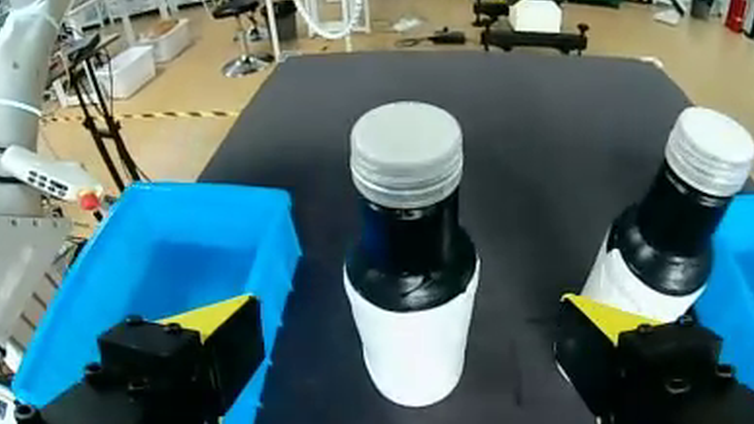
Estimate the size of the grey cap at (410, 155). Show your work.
Real size ≈ 3.7 cm
Edge pixels: (350, 155), (461, 155)
Apparent size = 461 - 350 = 111 px
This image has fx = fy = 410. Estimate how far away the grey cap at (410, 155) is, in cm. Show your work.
Distance = focal length · real size / apparent size = 410 · 3.7 / 111 = 13.7 cm
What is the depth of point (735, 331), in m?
0.22
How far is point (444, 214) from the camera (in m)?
0.15
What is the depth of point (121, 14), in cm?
281.2
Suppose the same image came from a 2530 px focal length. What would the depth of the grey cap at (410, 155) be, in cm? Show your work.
Distance = focal length · real size / apparent size = 2530 · 3.7 / 111 = 84.3 cm
